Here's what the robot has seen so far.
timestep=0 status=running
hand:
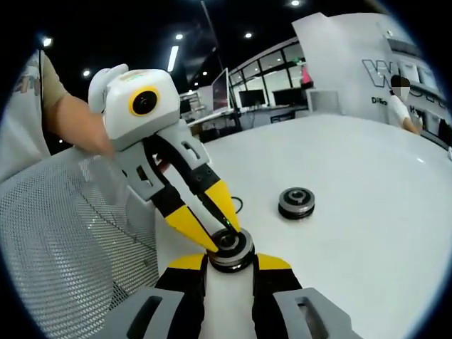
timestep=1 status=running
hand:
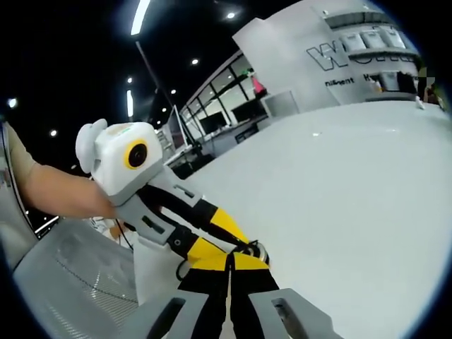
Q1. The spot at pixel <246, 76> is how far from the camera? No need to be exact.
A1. About 281 cm

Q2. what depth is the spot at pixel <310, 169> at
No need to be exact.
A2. About 26 cm

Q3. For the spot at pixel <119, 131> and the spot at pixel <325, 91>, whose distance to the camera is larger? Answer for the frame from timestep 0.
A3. The spot at pixel <325, 91>

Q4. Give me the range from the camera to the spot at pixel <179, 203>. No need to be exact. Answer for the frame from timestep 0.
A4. About 11 cm

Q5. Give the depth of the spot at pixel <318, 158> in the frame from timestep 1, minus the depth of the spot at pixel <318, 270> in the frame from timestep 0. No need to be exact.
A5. 19 cm

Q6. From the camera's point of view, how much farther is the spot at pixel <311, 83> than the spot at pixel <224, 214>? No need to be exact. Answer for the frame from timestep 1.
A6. About 150 cm

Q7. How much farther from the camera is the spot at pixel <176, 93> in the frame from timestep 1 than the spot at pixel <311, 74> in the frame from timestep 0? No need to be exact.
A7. 170 cm

